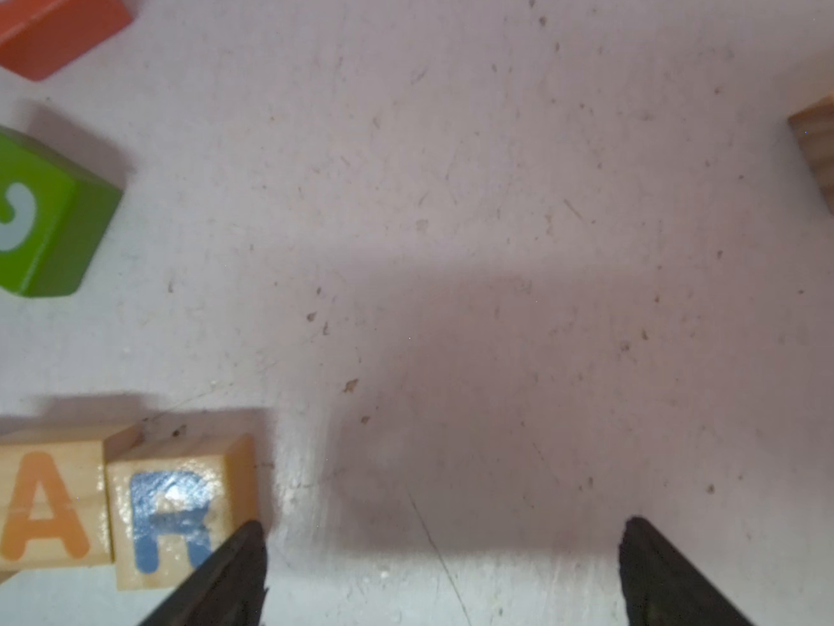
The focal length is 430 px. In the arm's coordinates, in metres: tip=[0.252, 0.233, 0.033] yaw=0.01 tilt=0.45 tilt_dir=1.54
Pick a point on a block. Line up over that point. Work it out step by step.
Block: at (46, 505)
Going straight down, the gripper lands at: (453, 490)
Error right in the picture ≈ -0.099 m
Error up in the picture ≈ 0.003 m
Picture right, in the arm's axes = (cos(yaw), sin(yaw)) = (cos(0.01), sin(0.01)) = (1.000, 0.010)
Picture up, in the arm's axes = (-sin(yaw), cos(yaw)) = (-0.010, 1.000)
Move = error right × picture right + error up × picture up = -0.099 × (1.000, 0.010) + 0.003 × (-0.010, 1.000) = (-0.099, 0.002) m
Target = tip + move = (0.252, 0.233) + (-0.099, 0.002) = (0.153, 0.235) m
Distance to move = √((-0.099)² + 0.002²) = 0.099 m
Lined up to begin with (within 0.02 m)? 0.099 ≥ 0.02, so no
